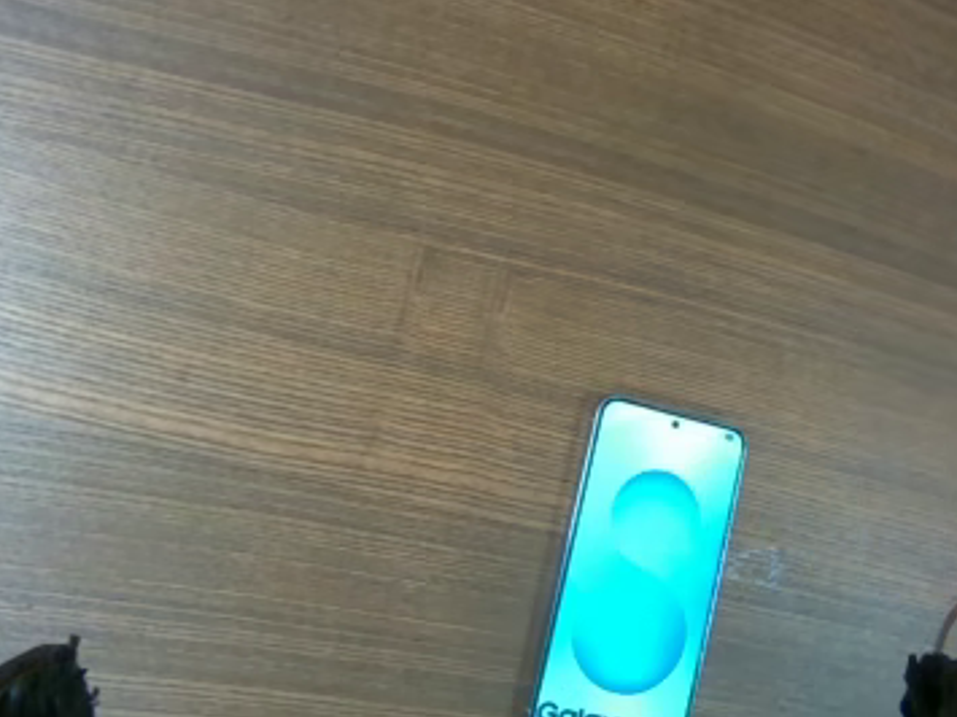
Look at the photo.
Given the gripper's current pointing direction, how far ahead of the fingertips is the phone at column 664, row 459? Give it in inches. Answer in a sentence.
Looking down the gripper's axis, the fingertips are behind the phone at column 664, row 459 by 10.0 in.
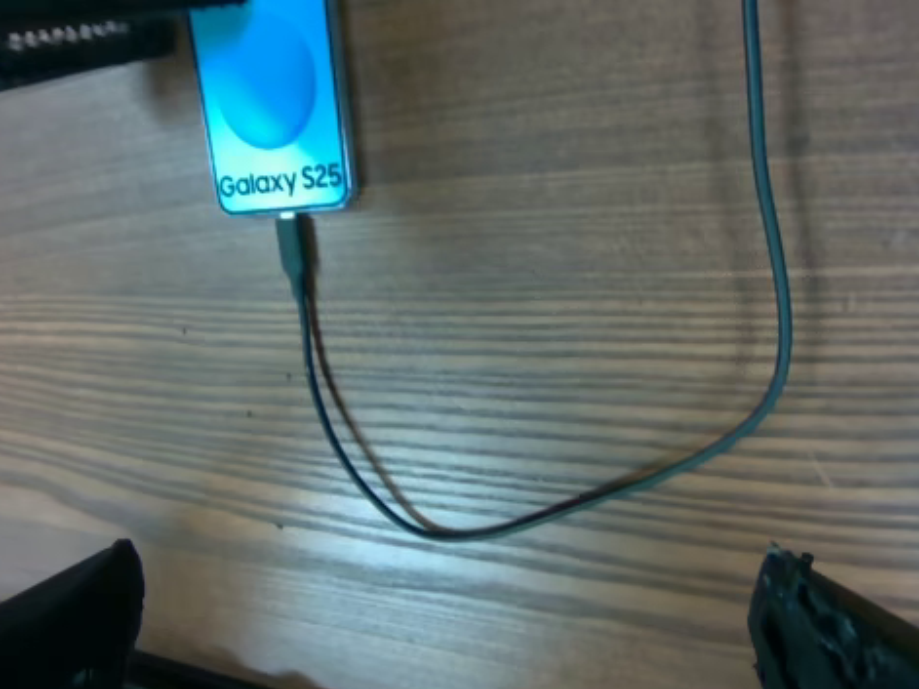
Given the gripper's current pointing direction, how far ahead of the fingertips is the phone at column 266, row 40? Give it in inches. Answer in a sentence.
Looking down the gripper's axis, the fingertips are behind the phone at column 266, row 40 by 8.0 in.
